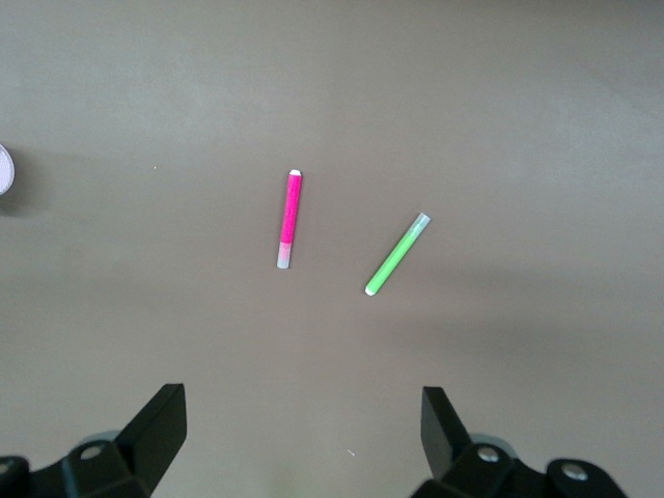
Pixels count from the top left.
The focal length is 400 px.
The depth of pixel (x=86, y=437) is 63.4cm.
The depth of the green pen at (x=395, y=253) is 54.4cm.
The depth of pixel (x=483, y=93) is 50.5cm.
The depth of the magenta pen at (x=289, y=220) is 53.7cm.
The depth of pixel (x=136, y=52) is 50.4cm.
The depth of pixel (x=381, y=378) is 59.7cm.
